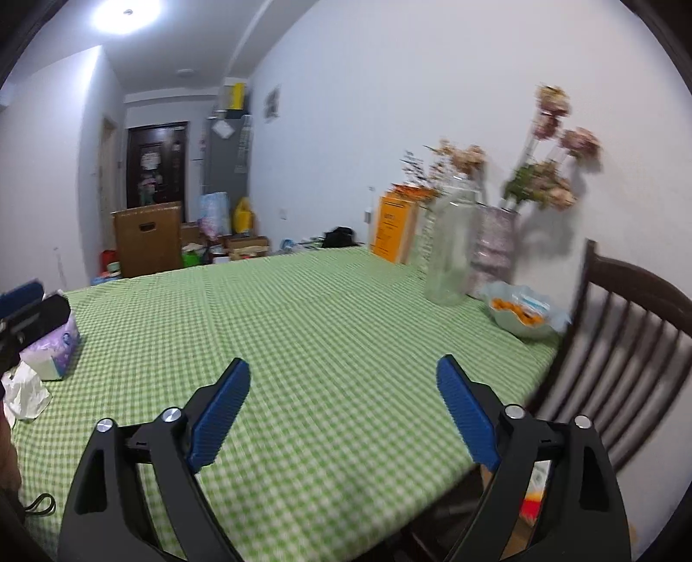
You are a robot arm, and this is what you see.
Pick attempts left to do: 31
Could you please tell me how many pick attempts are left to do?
31 pick attempts

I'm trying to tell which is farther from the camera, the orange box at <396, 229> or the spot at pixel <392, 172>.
The spot at pixel <392, 172>.

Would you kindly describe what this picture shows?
The picture shows a room with white walls, where a long surface covered in a green and white checked cloth has vases of flowers, an orange box and a bowl along its right side, with a dark chair nearby and a dark door in the background.

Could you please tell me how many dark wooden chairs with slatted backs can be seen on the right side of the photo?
There is one dark wooden chair with a slatted back.

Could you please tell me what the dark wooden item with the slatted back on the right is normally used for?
It is a chair, which is normally used for sitting on.

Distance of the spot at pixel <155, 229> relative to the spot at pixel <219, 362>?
1.1 m.

